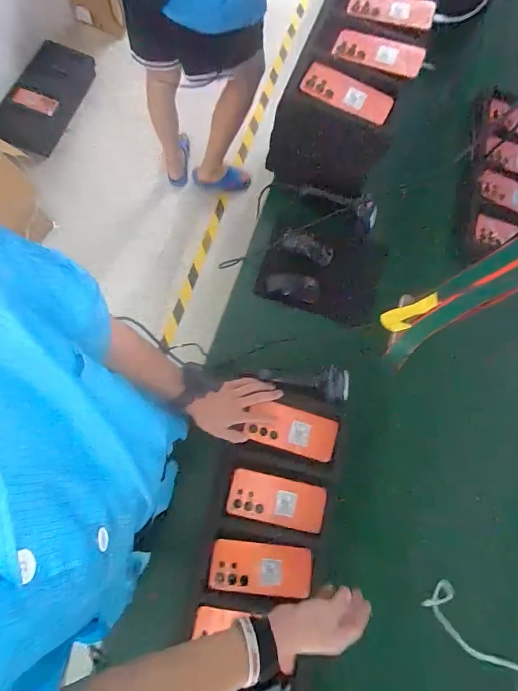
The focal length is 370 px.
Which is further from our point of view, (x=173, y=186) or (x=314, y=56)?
(x=173, y=186)

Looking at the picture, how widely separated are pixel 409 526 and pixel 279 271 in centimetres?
52.2

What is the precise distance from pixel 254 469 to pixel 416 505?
291mm

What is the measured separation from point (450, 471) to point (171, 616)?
52.6 cm

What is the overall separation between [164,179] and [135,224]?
0.223 metres

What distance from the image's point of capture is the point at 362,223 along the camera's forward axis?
0.765 meters

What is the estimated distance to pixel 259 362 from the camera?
2.278 ft

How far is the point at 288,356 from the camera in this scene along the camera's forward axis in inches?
27.62

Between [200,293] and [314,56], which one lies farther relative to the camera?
[200,293]

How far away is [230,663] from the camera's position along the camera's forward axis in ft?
1.344

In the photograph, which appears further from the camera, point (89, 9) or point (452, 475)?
point (89, 9)

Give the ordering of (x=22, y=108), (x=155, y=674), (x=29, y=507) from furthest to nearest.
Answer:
(x=22, y=108) > (x=155, y=674) > (x=29, y=507)

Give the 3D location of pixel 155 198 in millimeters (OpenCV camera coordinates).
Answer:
(-428, -611, 1534)

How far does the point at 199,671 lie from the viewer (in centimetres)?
40.2

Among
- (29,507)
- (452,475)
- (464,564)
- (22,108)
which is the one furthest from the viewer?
(22,108)

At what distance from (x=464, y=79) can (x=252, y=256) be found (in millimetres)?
520

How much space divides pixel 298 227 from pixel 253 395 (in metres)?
0.352

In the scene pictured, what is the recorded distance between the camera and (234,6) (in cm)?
89.7

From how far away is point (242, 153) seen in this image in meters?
1.655

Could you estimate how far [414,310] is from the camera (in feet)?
1.597

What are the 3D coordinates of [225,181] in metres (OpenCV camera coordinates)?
(-0.133, -0.658, 1.490)

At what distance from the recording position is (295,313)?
2.428ft

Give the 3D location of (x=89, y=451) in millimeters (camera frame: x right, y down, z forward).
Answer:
(-139, 87, 303)
